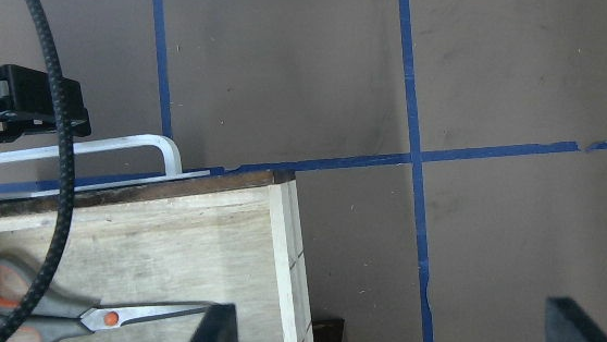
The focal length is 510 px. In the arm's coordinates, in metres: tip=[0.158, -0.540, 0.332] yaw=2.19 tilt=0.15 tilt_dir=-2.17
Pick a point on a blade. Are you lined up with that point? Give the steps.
Blade: pixel (98, 319)
Spot straight below the gripper: (384, 200)
Error right in the image ≈ -0.221 m
Error up in the image ≈ -0.077 m
Image right, in the arm's axes = (cos(yaw), sin(yaw)) = (cos(2.19), sin(2.19)) = (-0.580, 0.814)
Image up, in the arm's axes = (-sin(yaw), cos(yaw)) = (-0.814, -0.580)
Move = error right × image right + error up × image up = -0.221 × (-0.580, 0.814) + (-0.077) × (-0.814, -0.580) = (0.191, -0.135) m
Goal = tip + move = (0.158, -0.540) + (0.191, -0.135) = (0.349, -0.675) m
Distance to move = √(0.191² + (-0.135)²) = 0.234 m
Lined up (within 0.02 m)? 0.234 ≥ 0.02, so no
